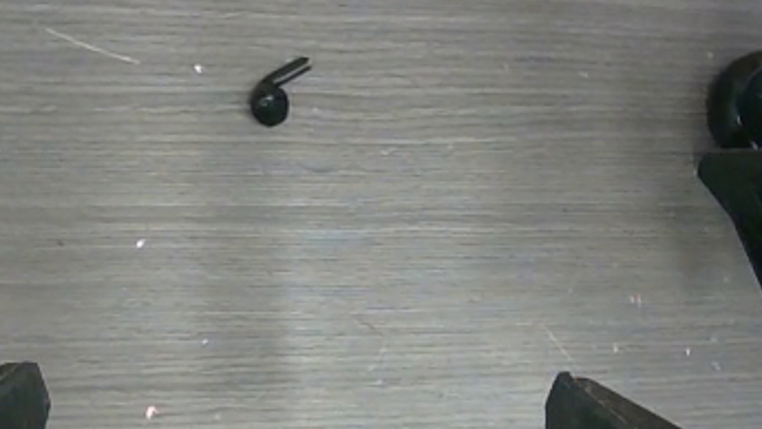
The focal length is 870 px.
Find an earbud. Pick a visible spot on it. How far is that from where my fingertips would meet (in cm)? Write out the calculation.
Where the fingertips would meet: at (292, 385), depth: about 14.9 cm
Earbud: at (268, 96), depth: about 33.9 cm
Ahead = object depth - fingertip depth = 33.9 - 14.9 = 19.0 cm
Right of the fingertips: about -1.2 cm
Down from the fingertips: about -9.1 cm
Distance = sqrt(ahead^2 + right^2 + down^2) = sqrt(19.0^2 + (-1.2)^2 + (-9.1)^2) = 21.1 cm
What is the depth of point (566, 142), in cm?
36.8
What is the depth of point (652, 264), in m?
0.373
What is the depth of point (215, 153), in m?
0.343
